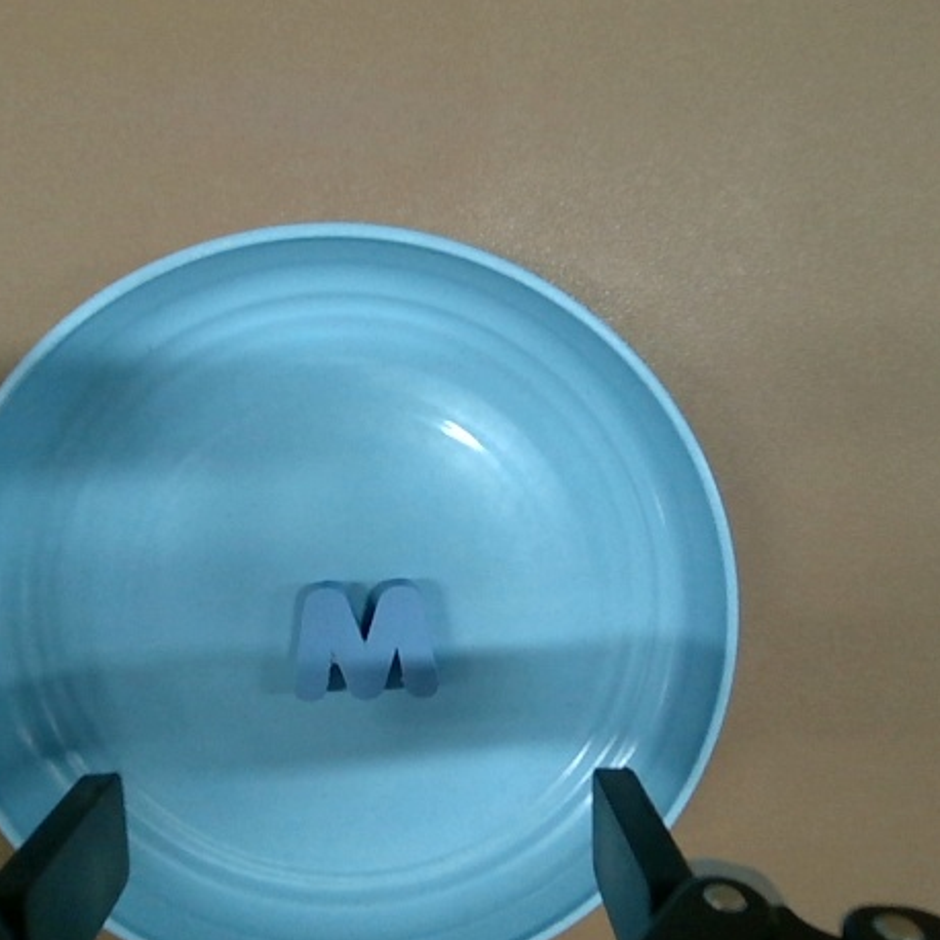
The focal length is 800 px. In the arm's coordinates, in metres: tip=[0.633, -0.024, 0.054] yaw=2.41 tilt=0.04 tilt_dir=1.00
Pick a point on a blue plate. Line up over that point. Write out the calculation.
Blue plate: at (282, 411)
Spot straight below the gripper: (368, 689)
Gap right in the picture ≈ -0.022 m
Gap up in the picture ≈ 0.073 m
Picture right, in the arm's axes = (cos(yaw), sin(yaw)) = (cos(2.41), sin(2.41)) = (-0.744, 0.668)
Picture up, in the arm's axes = (-sin(yaw), cos(yaw)) = (-0.668, -0.744)
Move = gap right × picture right + gap up × picture up = -0.022 × (-0.744, 0.668) + 0.073 × (-0.668, -0.744) = (-0.032, -0.069) m
Target = tip + move = (0.633, -0.024) + (-0.032, -0.069) = (0.601, -0.093) m
Distance to move = √((-0.032)² + (-0.069)²) = 0.076 m
Lined up to begin with (within 0.02 m)? 0.076 ≥ 0.02, so no
